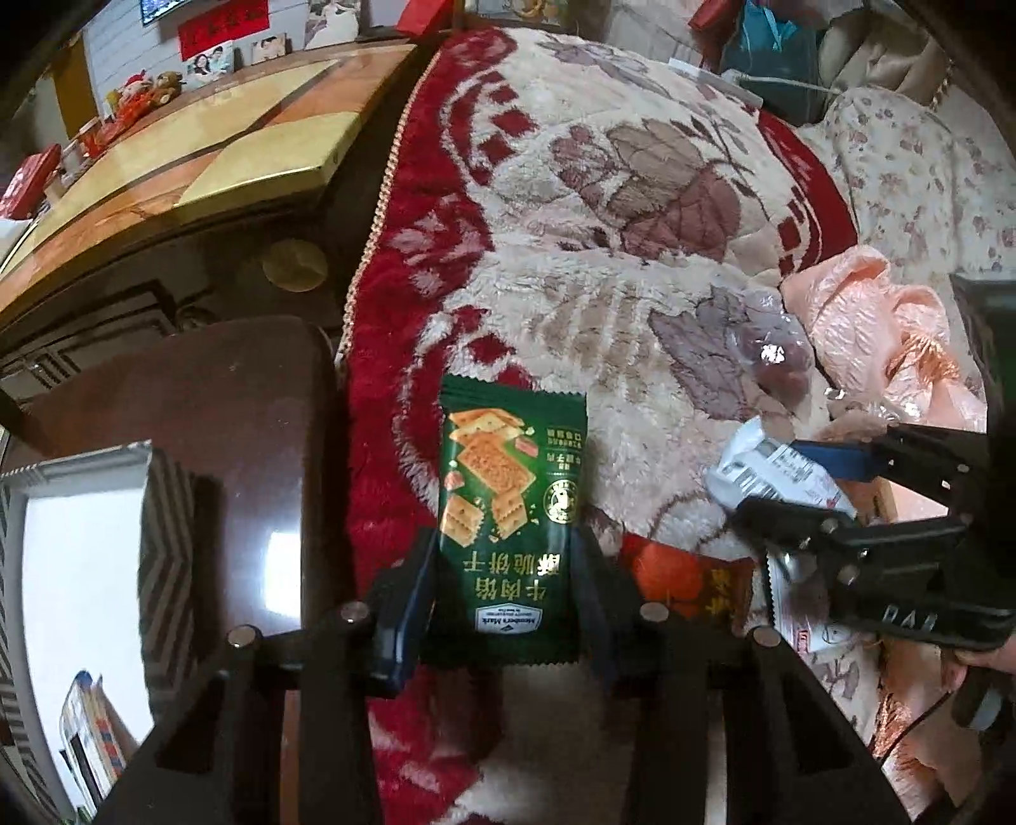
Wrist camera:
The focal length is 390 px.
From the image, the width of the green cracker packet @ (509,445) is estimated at 4.1 cm.
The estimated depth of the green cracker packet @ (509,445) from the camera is 12.6 cm.
